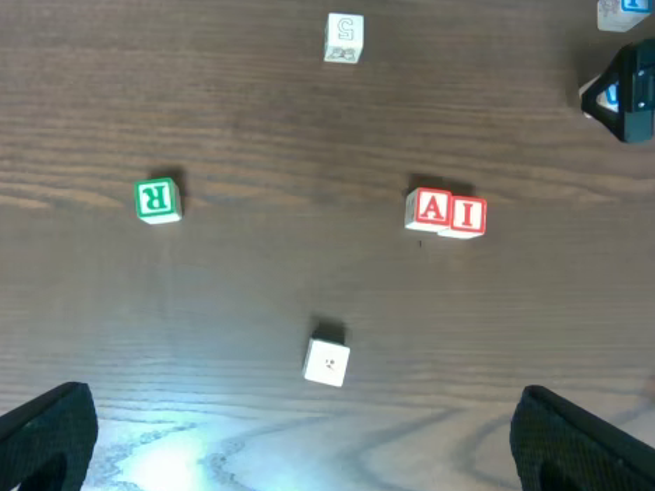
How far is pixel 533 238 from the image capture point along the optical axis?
422mm

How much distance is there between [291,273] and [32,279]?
216 mm

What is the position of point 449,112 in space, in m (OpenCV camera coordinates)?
(0.111, -0.122, 0.425)

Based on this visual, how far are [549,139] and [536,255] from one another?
0.110m

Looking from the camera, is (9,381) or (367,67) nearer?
(9,381)

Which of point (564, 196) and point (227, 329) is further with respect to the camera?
point (564, 196)

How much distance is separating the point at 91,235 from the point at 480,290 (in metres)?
0.340

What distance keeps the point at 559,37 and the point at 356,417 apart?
0.403 m

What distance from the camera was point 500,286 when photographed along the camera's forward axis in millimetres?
413

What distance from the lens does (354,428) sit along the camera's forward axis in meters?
0.383

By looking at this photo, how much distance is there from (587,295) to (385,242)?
0.191 m

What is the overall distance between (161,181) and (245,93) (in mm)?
114

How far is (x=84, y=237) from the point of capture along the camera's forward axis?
37.0cm

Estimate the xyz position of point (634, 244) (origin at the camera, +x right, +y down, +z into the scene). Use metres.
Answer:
(0.283, -0.001, 0.435)

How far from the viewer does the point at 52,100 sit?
379 mm

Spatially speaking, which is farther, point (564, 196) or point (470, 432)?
point (564, 196)

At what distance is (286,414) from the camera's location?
37.7cm

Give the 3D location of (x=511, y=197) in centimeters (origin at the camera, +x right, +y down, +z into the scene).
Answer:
(16.6, -4.3, 42.3)

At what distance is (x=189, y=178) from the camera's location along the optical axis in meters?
0.387

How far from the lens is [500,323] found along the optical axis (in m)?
0.410

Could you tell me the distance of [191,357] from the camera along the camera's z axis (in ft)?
1.220
